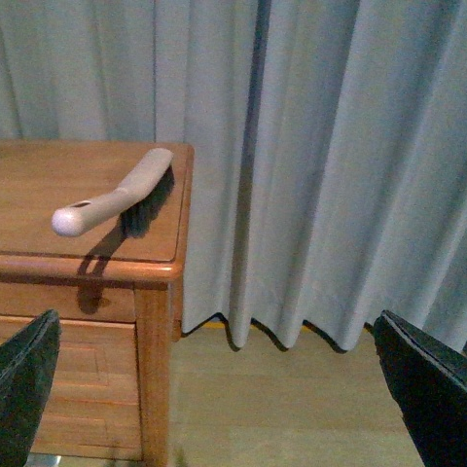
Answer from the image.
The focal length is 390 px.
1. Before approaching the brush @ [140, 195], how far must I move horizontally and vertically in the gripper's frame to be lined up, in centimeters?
Left by 5.5 centimeters, down by 10.2 centimeters.
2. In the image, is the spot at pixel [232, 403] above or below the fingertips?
Below.
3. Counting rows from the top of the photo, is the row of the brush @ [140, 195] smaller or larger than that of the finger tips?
Smaller.
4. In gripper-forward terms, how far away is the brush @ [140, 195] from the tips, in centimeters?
About 31.3 centimeters.
